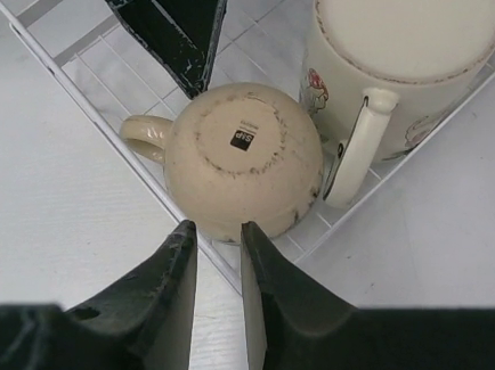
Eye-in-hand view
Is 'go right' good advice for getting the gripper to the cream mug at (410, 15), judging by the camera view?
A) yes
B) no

A

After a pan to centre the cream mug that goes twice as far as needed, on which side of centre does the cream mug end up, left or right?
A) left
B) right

A

